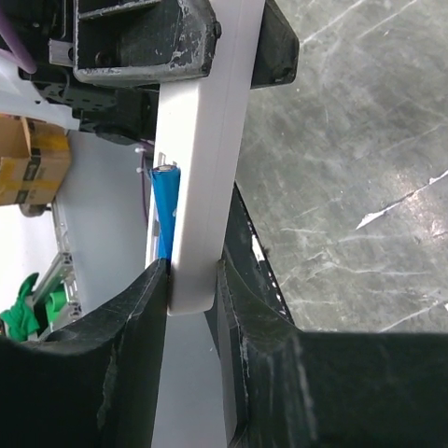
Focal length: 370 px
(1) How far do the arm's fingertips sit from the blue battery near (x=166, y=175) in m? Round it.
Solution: 0.04
